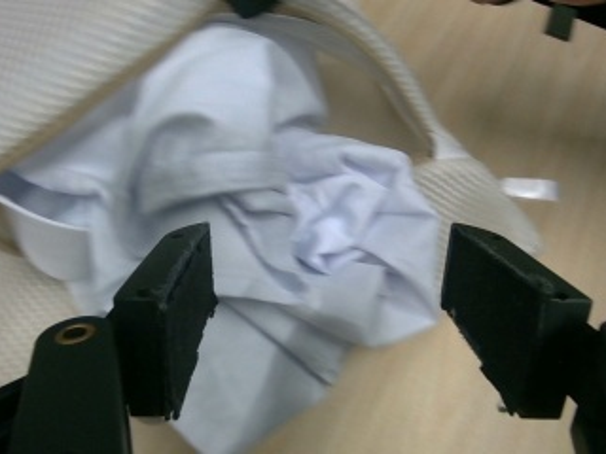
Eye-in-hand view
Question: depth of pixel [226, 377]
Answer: 16.6 centimeters

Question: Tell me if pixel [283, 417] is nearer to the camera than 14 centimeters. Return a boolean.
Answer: false

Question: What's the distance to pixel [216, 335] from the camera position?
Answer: 16.8 centimeters

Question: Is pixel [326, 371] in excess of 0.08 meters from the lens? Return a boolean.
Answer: true

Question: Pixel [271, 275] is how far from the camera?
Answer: 16.0 centimeters

